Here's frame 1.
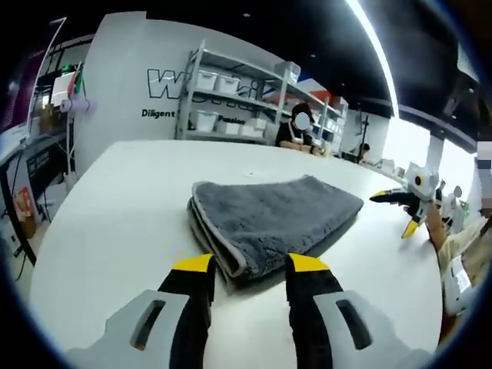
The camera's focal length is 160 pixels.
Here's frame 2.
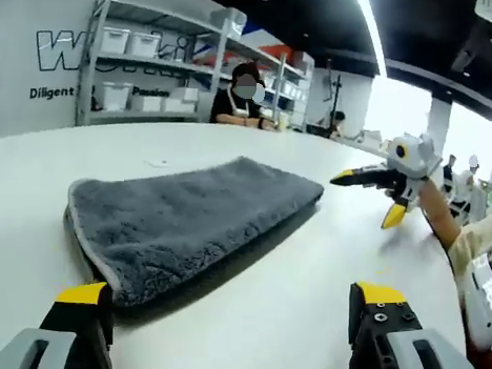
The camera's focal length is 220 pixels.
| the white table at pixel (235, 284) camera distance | 182 mm |
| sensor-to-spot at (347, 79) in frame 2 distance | 5221 mm |
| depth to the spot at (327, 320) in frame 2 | 153 mm |
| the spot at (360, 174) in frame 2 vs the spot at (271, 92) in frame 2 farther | the spot at (271, 92) in frame 2 |
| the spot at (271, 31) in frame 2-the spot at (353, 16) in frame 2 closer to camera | the spot at (353, 16) in frame 2 |
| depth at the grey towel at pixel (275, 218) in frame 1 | 208 mm |
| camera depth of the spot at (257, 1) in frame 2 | 2638 mm |
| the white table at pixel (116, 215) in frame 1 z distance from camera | 182 mm |
